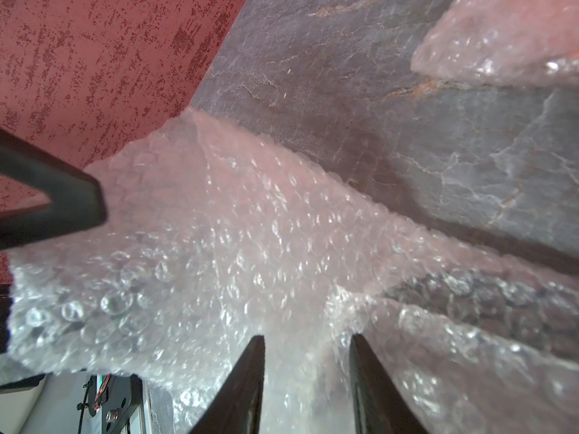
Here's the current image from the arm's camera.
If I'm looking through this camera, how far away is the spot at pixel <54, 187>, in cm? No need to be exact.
8 centimeters
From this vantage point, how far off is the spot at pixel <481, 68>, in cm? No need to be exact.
11 centimeters
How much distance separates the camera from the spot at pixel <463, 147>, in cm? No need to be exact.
13 centimeters
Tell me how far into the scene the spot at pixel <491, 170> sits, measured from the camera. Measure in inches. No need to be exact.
5 inches
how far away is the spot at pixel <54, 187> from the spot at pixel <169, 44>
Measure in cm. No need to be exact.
50 centimeters
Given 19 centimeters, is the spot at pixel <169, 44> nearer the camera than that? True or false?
false
